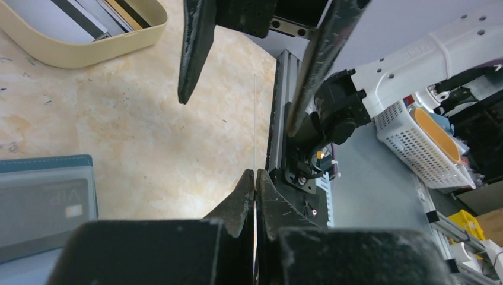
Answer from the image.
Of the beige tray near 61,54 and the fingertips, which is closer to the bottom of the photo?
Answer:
The fingertips
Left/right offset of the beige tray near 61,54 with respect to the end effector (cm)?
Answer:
Left: 20.0 cm
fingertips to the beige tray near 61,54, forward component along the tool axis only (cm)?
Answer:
15.5 cm
